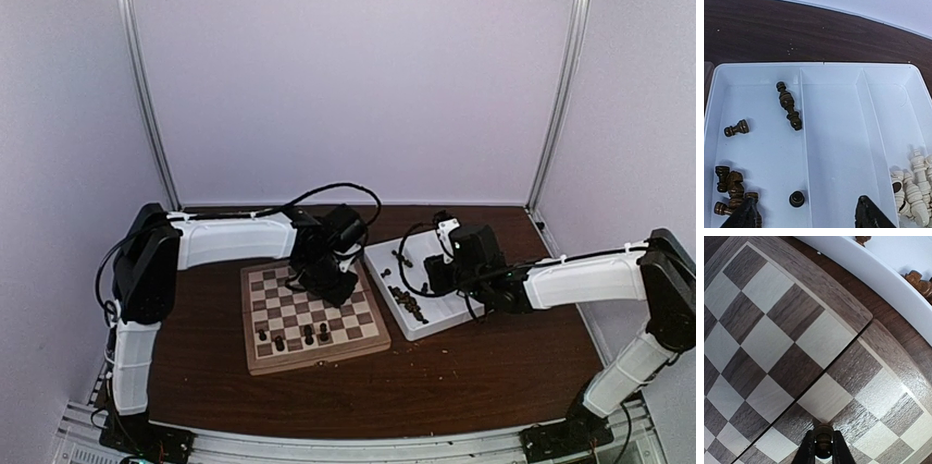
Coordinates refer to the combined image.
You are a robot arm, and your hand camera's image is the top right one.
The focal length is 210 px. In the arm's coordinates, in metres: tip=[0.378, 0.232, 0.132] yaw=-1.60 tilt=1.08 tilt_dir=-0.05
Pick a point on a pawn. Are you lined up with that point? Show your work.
Pawn: pixel (736, 128)
Where the gripper would land, going straight down: (801, 222)
Gap right in the image ~ -0.074 m
Gap up in the image ~ 0.100 m
Image right, in the arm's axes = (cos(yaw), sin(yaw)) = (cos(-1.60), sin(-1.60)) = (-0.029, -1.000)
Image up, in the arm's axes = (-sin(yaw), cos(yaw)) = (1.000, -0.029)
Move = gap right * image right + gap up * image up = -0.074 * (-0.029, -1.000) + 0.100 * (1.000, -0.029) = (0.102, 0.071) m
New position = tip + move = (0.378, 0.232) + (0.102, 0.071) = (0.480, 0.303) m
Length of the move = sqrt(0.102**2 + 0.071**2) = 0.124 m
Lined up (within 0.02 m)? 0.124 >= 0.02, so no
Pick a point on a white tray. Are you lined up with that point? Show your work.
White tray: pixel (833, 78)
Where the gripper would land, going straight down: (801, 222)
Gap right in the image ~ 0.042 m
Gap up in the image ~ 0.174 m
Image right, in the arm's axes = (cos(yaw), sin(yaw)) = (cos(-1.60), sin(-1.60)) = (-0.029, -1.000)
Image up, in the arm's axes = (-sin(yaw), cos(yaw)) = (1.000, -0.029)
Move = gap right * image right + gap up * image up = 0.042 * (-0.029, -1.000) + 0.174 * (1.000, -0.029) = (0.173, -0.047) m
New position = tip + move = (0.378, 0.232) + (0.173, -0.047) = (0.551, 0.185) m
Length of the move = sqrt(0.173**2 + (-0.047)**2) = 0.179 m
Lined up (within 0.02 m)? 0.179 >= 0.02, so no
